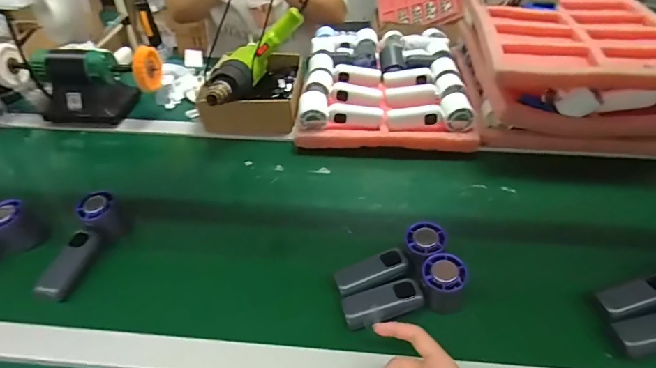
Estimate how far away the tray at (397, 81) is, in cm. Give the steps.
Opposite edges: (297, 107), (475, 111)
Real size ≈ 37.4 cm
Apparent size = √((475 - 297)² + (111 - 107)²) = 178 px
Focal length ≈ 400 px
Distance from the camera = focal length × real size / apparent size = 400 × 37.4 / 178 = 84.0 cm
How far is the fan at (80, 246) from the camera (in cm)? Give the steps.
Opposite edges: (116, 201), (33, 292)
Real size ≈ 17.0 cm
Apparent size = √((116 - 33)² + (292 - 201)²) = 123 px
Distance from the camera = focal length × real size / apparent size = 400 × 17.0 / 123 = 55.3 cm
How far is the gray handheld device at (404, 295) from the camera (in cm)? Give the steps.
Opposite edges: (349, 328), (467, 270)
Real size ≈ 16.3 cm
Apparent size = √((467 - 349)² + (328 - 270)²) = 131 px
Distance from the camera = focal length × real size / apparent size = 400 × 16.3 / 131 = 49.8 cm
